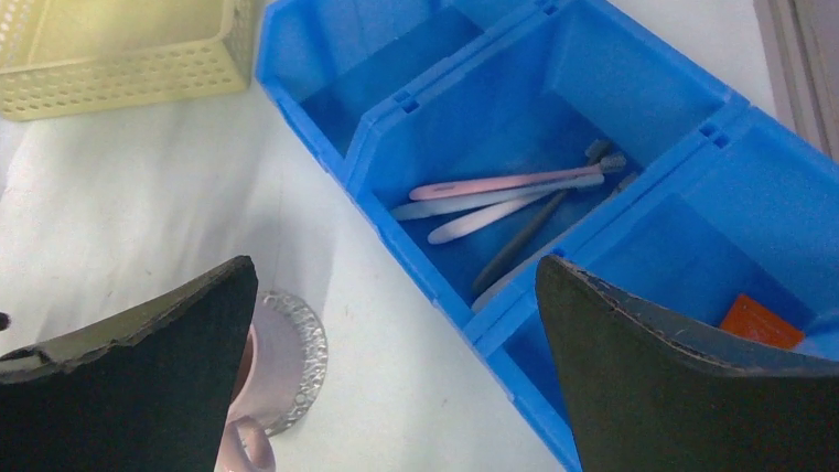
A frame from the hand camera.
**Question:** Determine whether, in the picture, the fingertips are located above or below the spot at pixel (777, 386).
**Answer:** above

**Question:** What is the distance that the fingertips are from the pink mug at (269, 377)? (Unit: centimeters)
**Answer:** 20 cm

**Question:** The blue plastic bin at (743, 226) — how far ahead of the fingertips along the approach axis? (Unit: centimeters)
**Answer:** 13 cm

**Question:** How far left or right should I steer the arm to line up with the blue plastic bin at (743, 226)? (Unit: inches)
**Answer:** 10 in right

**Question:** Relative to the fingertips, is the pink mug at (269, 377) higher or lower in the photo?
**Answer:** lower

